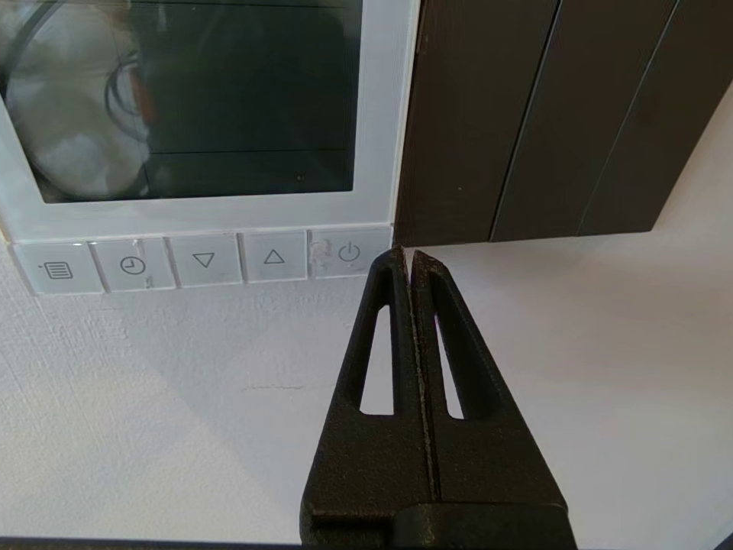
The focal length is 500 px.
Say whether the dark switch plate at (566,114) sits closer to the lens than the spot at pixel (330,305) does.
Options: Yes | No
Yes
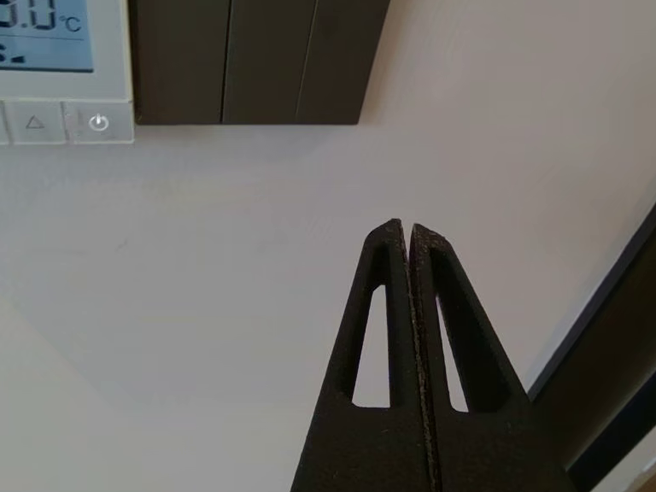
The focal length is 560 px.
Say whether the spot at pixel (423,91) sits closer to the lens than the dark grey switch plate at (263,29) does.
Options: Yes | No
No
